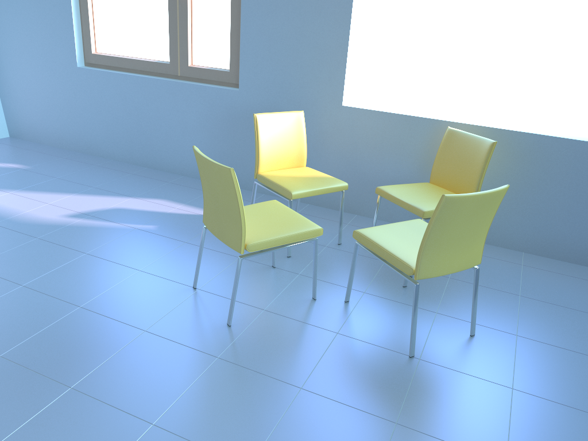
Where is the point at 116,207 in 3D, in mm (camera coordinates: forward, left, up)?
(3287, 1147, 83)

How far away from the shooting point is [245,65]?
3434 millimetres

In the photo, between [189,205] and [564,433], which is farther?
[189,205]

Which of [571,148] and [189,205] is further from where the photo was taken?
[189,205]

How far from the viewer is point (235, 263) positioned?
8.84 feet

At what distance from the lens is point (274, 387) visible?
1844mm

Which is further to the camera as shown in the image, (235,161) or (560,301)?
(235,161)

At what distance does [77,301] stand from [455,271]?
1632 mm

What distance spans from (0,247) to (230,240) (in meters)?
1.42

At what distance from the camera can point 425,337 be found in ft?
7.19

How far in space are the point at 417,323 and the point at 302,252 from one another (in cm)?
82

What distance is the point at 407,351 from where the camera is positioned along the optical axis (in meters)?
2.09

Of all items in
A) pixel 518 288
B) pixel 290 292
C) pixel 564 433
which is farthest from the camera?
pixel 518 288

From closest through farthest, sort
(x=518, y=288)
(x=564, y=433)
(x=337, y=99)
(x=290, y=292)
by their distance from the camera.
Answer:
(x=564, y=433) → (x=290, y=292) → (x=518, y=288) → (x=337, y=99)

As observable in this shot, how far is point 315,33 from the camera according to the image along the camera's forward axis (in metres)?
3.16

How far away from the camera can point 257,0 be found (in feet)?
10.7

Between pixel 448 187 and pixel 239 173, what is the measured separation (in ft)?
5.05

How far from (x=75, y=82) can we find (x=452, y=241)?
341 cm

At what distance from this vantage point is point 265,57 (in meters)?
3.36

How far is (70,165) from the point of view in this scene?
13.2 feet

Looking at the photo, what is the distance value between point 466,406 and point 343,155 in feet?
6.26

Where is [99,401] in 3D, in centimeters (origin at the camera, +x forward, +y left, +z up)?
(173, 66, -61)

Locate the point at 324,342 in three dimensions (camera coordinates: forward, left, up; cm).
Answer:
(211, -13, -51)
